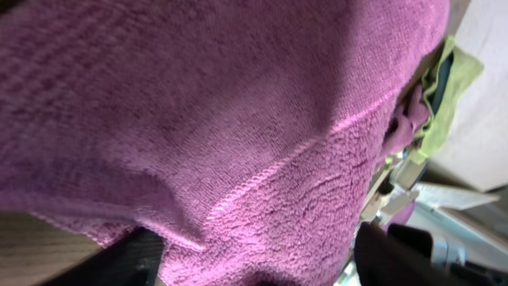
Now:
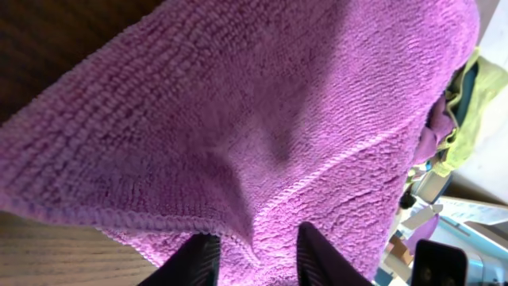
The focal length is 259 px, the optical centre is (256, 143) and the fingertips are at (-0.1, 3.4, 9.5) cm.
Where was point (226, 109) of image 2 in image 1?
[182, 88]
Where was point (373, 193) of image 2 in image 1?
[342, 177]
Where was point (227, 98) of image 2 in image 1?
[181, 75]
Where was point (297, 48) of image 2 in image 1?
[260, 24]
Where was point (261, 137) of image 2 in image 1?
[225, 121]
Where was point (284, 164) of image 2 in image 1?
[252, 149]
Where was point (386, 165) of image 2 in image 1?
[356, 150]
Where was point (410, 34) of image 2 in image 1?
[380, 15]
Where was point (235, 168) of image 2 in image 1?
[198, 154]
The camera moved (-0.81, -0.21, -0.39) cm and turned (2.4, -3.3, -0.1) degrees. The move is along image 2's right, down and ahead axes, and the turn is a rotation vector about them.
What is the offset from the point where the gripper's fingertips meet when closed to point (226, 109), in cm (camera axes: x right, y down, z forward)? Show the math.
In image 1: (182, 88)
Lens distortion: small
With the camera's turn undone = (182, 88) rotated by (-2.4, 3.3, 0.1) degrees = (198, 100)
Shift in x = 198 - 226 = -28 px
Pixels from centre = 198 - 256 = -58 px
Depth = (focal length · move right - pixels from centre · move ahead) / shift = (259 · (-0.81) - (-58) · (-0.39)) / (-28) = (-209.79 - 22.62) / (-28) = -232.41 / (-28) = 8.3 cm
Right of the camera = (x - centre x) · depth / focal length = (226 - 256) · 8.3 / 259 = -1.0 cm
Down from the camera = (y - centre y) · depth / focal length = (109 - 143) · 8.3 / 259 = -1.1 cm
Offset = (right, down, depth) - fingertips = (-1.0, -1.1, 8.3) - (-0.1, 3.4, 9.5) = (-0.9, -4.5, -1.2) cm
Between the fingers? no
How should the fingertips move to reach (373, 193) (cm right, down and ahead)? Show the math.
In image 1: (342, 177)
Lens distortion: small
With the camera's turn undone = (342, 177) rotated by (-2.4, 3.3, 0.1) degrees = (359, 189)
Shift in x = 359 - 373 = -14 px
Pixels from centre = 359 - 256 = 103 px
Depth = (focal length · move right - pixels from centre · move ahead) / shift = (259 · (-0.81) - 103 · (-0.39)) / (-14) = (-209.79 - (-40.17)) / (-14) = -169.62 / (-14) = 12.1 cm
Right of the camera = (x - centre x) · depth / focal length = (373 - 256) · 12.1 / 259 = 5.5 cm
Down from the camera = (y - centre y) · depth / focal length = (193 - 143) · 12.1 / 259 = 2.3 cm
Offset = (right, down, depth) - fingertips = (5.5, 2.3, 12.1) - (-0.1, 3.4, 9.5) = (5.6, -1.1, 2.6) cm
Between the fingers? no
